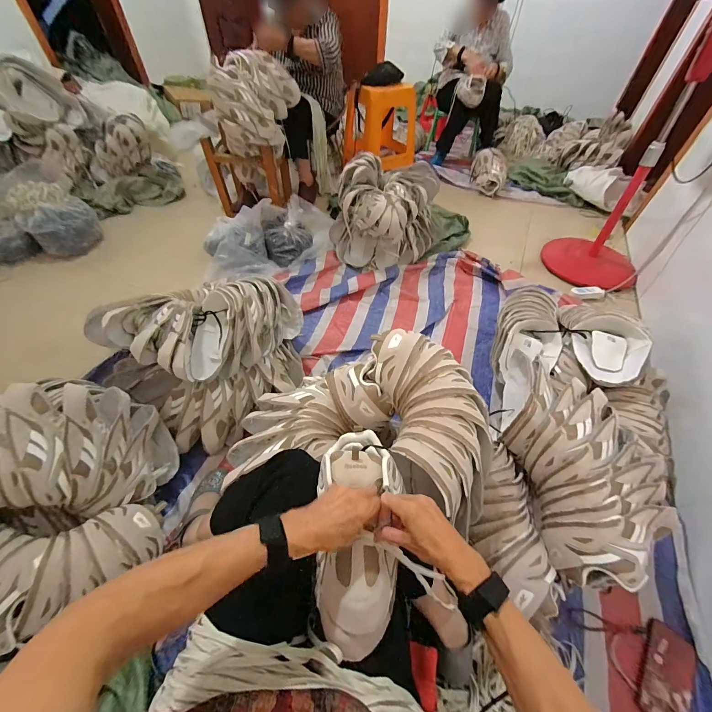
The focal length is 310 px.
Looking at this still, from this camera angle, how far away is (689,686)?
1.839ft

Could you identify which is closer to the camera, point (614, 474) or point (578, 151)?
point (614, 474)

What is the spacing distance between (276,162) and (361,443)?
1.342m

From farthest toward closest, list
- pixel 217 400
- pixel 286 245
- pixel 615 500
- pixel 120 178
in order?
pixel 120 178 → pixel 286 245 → pixel 217 400 → pixel 615 500

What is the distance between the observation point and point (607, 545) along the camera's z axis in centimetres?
48.4

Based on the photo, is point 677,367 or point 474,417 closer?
point 474,417

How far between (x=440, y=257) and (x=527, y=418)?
3.084 ft

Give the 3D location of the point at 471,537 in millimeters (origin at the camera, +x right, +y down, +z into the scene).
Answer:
(233, 365, 620)

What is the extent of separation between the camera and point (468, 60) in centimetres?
162.9

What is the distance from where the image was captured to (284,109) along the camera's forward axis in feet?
4.161

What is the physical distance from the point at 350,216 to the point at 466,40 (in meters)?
1.527

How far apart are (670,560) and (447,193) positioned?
1.833 metres

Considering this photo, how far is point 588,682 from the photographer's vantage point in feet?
1.899

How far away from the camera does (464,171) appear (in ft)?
6.339

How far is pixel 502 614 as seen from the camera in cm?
30.9

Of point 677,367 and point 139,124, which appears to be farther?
point 139,124

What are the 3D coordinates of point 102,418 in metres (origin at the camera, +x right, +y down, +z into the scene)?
(-0.524, 0.130, 0.638)

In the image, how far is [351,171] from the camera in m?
1.175

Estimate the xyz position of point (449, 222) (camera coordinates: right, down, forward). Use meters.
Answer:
(0.470, -0.669, 1.544)

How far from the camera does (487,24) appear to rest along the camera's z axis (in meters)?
1.714

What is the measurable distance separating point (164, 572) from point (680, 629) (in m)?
0.956

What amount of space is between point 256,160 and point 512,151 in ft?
5.479

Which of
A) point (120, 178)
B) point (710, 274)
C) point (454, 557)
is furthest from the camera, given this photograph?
point (120, 178)
